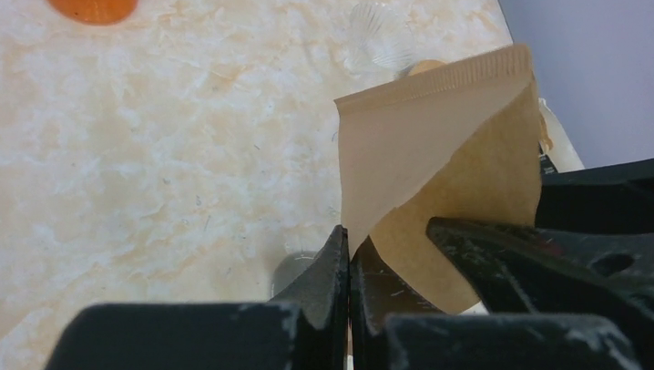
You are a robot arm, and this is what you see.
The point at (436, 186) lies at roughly one hundred forty-nine millimetres from the camera.
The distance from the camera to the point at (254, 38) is five hundred two millimetres.
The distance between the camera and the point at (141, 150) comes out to four hundred nineteen millimetres.
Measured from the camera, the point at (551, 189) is one hundred thirty-seven millimetres away.
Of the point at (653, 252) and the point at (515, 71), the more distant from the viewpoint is the point at (515, 71).
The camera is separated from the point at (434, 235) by one hundred fifty-four millimetres.
